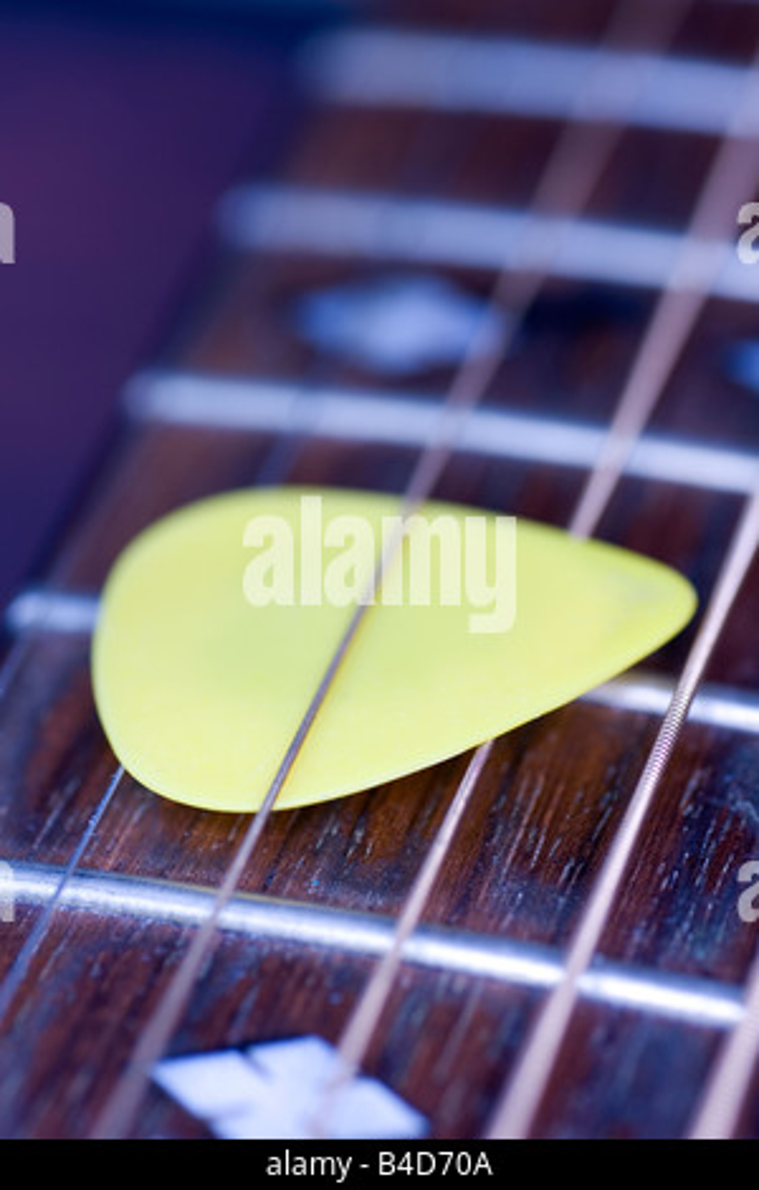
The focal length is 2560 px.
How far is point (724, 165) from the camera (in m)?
0.158
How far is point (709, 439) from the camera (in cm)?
13.8
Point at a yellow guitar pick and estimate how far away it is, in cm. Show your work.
Position in the image: (403, 667)
Endpoints: (94, 672), (691, 596)
Span in pixels = √((691 − 94)² + (672 − 596)²) = 602 px
Real span ≈ 2.9 cm
Depth = focal length × real span ÷ span in pixels = 2560 × 2.9 ÷ 602 = 12.3 cm
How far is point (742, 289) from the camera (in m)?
0.147
